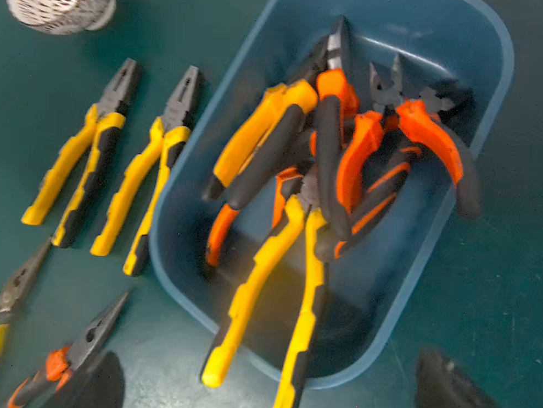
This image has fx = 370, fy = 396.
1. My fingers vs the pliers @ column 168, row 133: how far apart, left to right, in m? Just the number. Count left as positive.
0.082
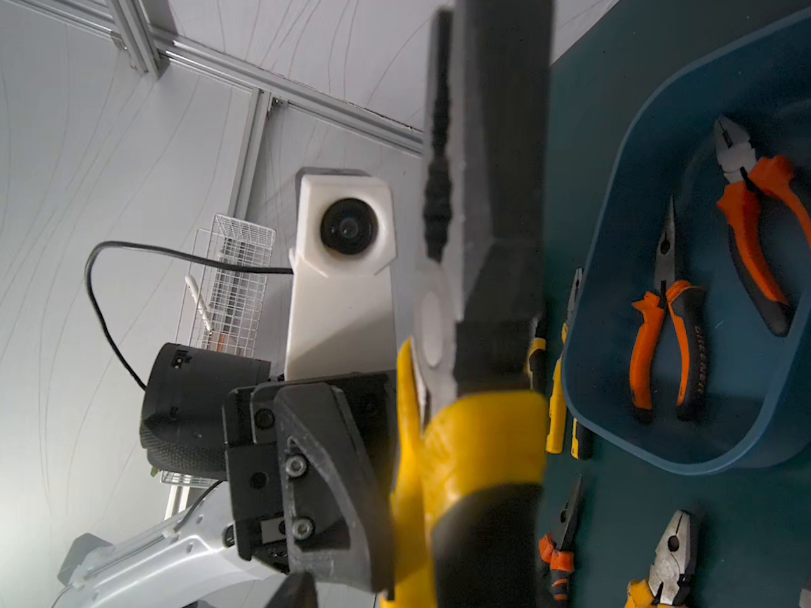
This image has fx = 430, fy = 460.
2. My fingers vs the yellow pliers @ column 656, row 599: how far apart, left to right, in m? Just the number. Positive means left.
-0.175
